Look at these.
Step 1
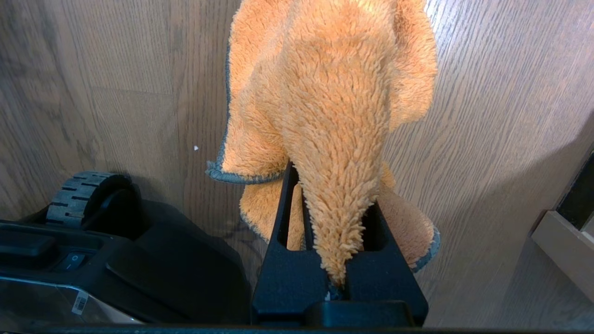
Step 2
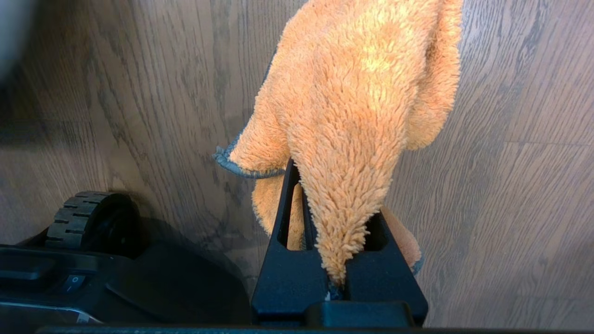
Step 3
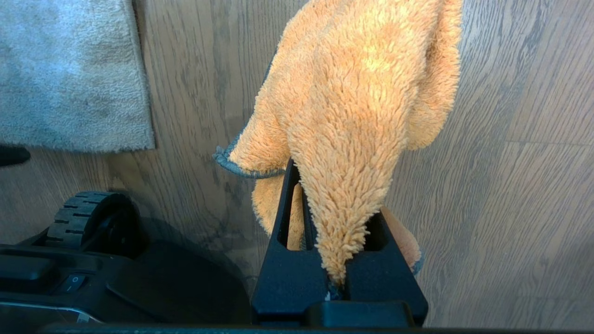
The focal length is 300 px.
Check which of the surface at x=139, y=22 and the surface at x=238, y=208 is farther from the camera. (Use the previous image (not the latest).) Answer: The surface at x=238, y=208.
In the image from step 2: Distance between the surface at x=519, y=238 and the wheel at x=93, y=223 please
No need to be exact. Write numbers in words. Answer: Sixty-three centimetres.
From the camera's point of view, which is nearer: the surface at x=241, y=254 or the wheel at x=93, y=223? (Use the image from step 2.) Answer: The wheel at x=93, y=223.
